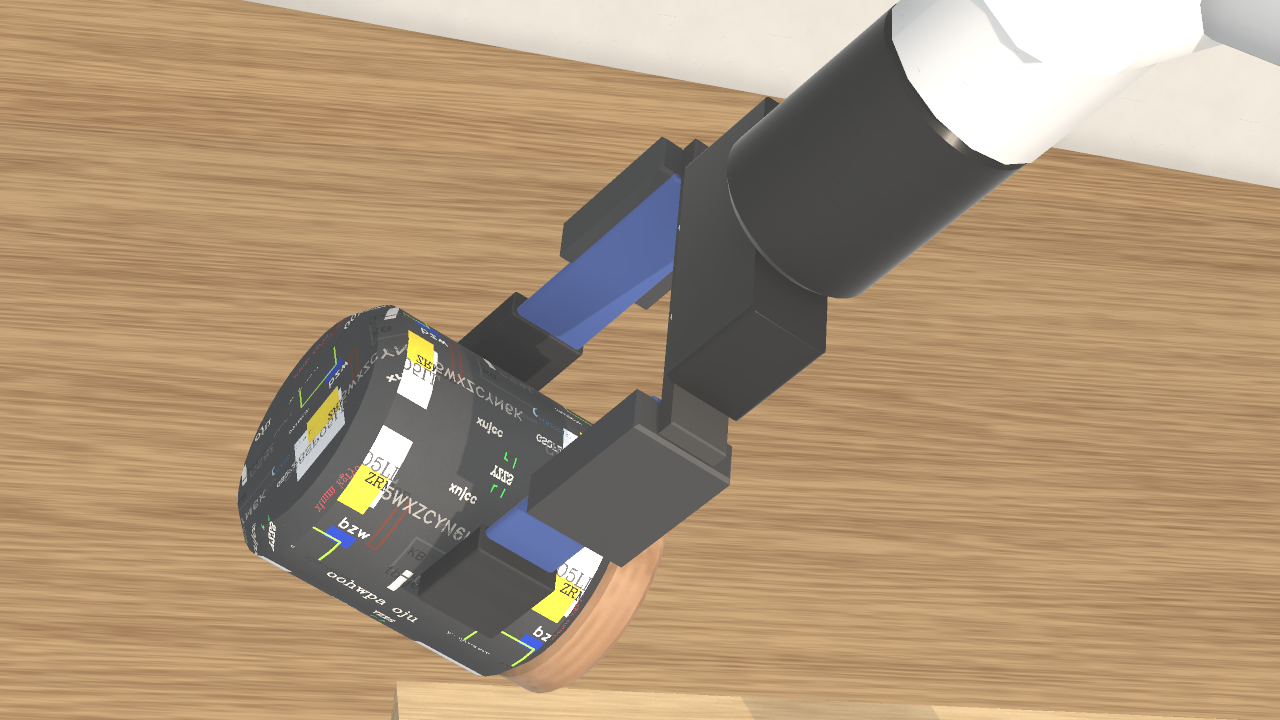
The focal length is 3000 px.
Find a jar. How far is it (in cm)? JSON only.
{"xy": [418, 483], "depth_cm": 81.4}
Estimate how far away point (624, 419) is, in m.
0.760
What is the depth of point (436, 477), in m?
0.816
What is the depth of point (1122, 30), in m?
0.669
